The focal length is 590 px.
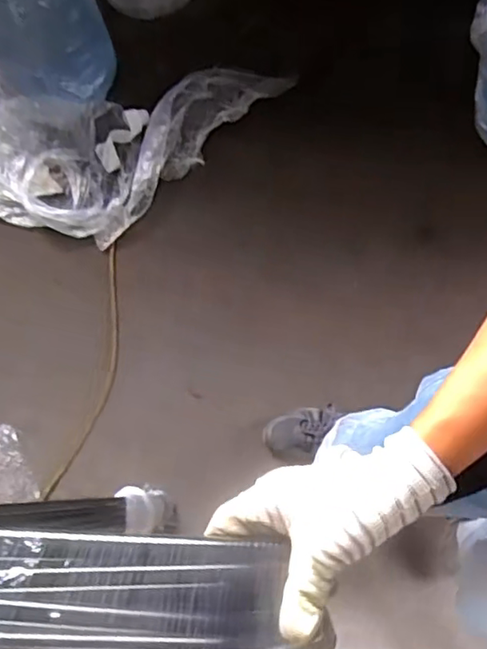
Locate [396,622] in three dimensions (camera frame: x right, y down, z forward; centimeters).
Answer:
(28.3, 55.4, 104.4)

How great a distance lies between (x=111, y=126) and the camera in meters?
1.37

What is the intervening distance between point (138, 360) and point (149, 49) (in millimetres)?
862

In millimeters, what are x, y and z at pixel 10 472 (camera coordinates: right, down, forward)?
(-465, 304, 1224)

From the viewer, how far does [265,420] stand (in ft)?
3.86

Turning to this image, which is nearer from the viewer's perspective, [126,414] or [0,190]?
[126,414]

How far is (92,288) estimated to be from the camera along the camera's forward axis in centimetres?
159.2

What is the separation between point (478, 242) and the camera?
1413 mm

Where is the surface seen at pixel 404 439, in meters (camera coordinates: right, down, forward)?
(0.089, 0.065, 0.319)

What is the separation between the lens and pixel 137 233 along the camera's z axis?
1316mm

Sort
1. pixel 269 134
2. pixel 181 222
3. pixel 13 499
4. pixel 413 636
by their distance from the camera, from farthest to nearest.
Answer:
1. pixel 269 134
2. pixel 181 222
3. pixel 13 499
4. pixel 413 636

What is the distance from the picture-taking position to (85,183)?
1382mm

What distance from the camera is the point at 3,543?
0.35 metres

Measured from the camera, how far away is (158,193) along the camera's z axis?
1.36 m

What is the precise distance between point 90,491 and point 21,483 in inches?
5.39

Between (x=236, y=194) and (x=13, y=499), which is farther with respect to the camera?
(x=236, y=194)

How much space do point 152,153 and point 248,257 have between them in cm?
30.2

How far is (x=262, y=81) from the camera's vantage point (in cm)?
144.2

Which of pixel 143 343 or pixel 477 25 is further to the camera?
pixel 477 25

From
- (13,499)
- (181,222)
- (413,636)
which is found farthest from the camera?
(181,222)

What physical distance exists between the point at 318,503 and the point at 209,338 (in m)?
0.96

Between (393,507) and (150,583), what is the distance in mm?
141

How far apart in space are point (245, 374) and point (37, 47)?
766 millimetres
